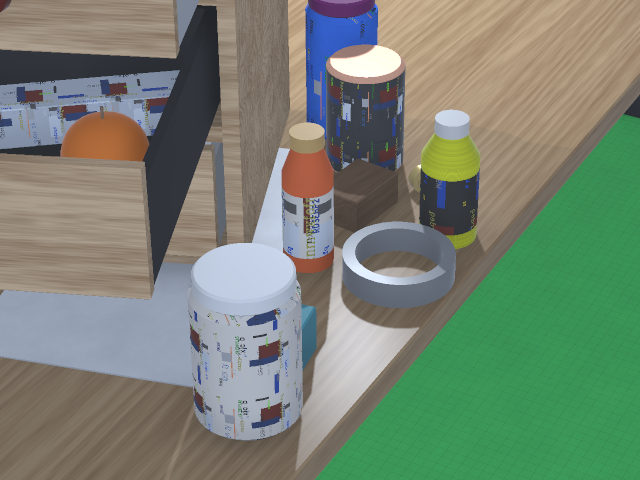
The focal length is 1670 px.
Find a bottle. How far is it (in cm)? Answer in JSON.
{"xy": [308, 200], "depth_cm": 141.9}
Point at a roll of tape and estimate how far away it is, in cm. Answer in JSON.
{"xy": [398, 286], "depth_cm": 140.6}
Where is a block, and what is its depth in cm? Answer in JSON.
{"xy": [363, 194], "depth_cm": 150.8}
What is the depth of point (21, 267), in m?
1.183
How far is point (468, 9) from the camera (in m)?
1.902
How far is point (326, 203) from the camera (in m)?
1.429
